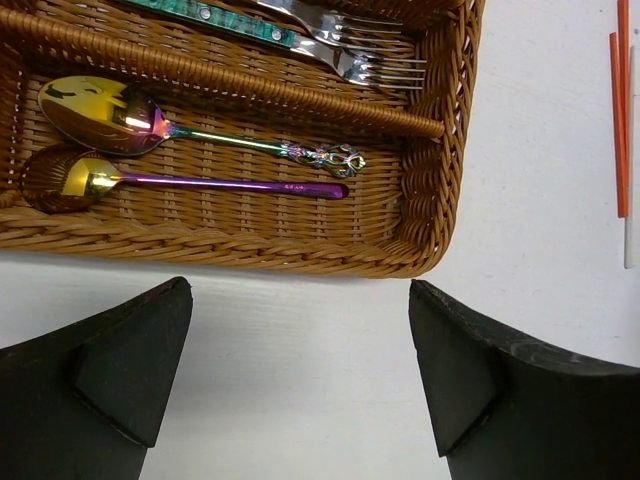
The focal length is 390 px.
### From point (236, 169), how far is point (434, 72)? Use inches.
roughly 6.2 inches

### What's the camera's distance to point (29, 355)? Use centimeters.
roughly 7.5 centimeters

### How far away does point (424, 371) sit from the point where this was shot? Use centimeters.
roughly 12.7 centimeters

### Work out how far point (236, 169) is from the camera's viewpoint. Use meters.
roughly 0.270 meters

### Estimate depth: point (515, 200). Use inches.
roughly 14.3 inches

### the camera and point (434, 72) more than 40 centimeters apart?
no

